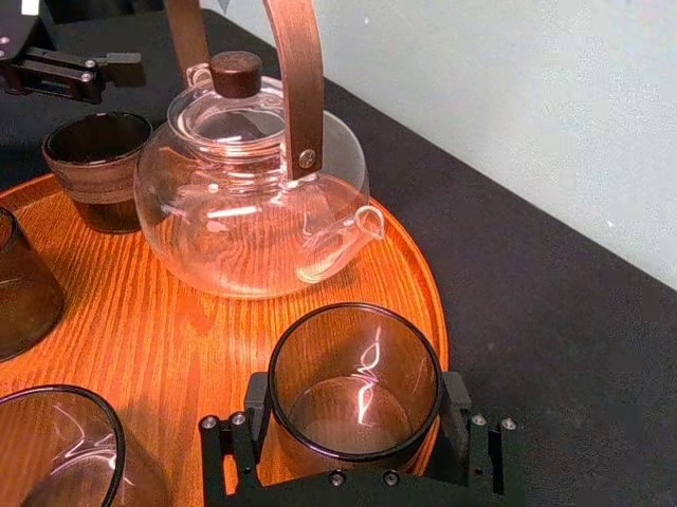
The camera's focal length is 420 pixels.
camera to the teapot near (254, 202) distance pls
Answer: ~8 in
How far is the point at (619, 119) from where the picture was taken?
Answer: ~11 in
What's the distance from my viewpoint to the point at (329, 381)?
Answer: ~8 in
